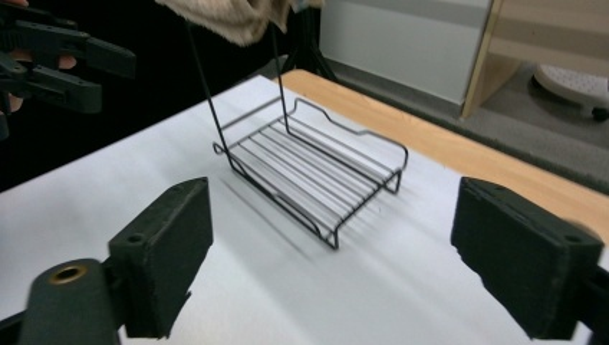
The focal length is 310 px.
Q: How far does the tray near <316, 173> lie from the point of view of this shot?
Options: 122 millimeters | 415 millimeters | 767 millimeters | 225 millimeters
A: 415 millimeters
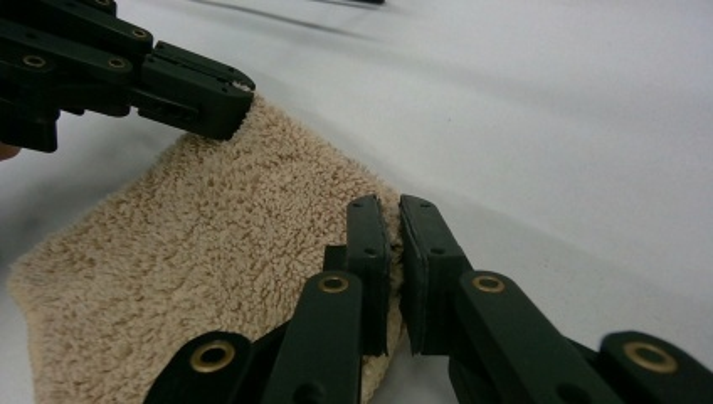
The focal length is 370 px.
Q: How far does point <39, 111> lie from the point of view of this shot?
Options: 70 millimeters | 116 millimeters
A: 116 millimeters
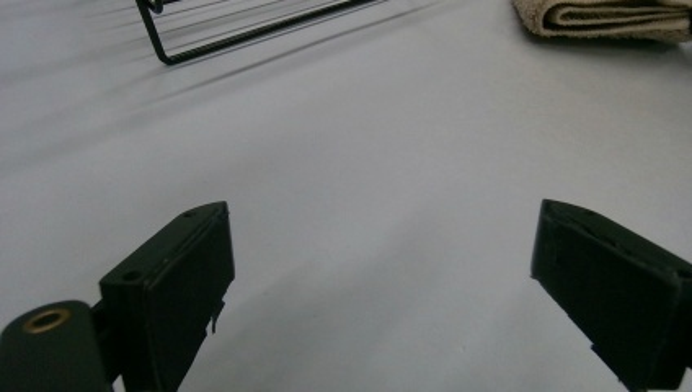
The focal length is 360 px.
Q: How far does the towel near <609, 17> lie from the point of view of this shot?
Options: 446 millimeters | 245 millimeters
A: 245 millimeters
